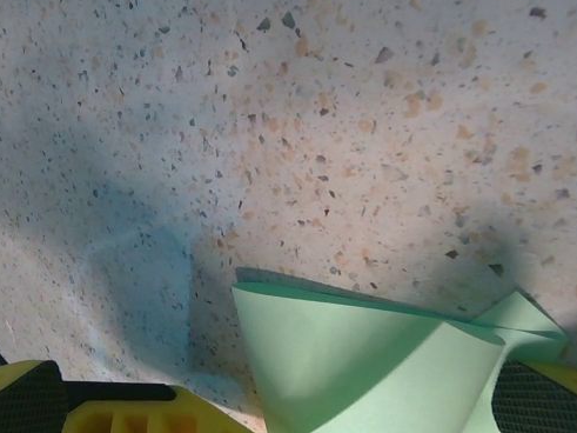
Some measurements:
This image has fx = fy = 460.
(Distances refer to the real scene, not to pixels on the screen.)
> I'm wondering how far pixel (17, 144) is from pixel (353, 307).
About 17.1 centimetres.
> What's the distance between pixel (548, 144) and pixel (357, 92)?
About 3.5 centimetres.
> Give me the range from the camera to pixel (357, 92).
About 9.2 centimetres.
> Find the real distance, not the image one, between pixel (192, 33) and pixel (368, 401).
About 10.0 centimetres.
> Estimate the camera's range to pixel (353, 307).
About 11.0 centimetres.
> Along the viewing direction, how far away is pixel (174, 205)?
About 14.2 centimetres.
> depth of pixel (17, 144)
About 19.9 centimetres.
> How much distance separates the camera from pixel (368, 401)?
About 11.1 centimetres.
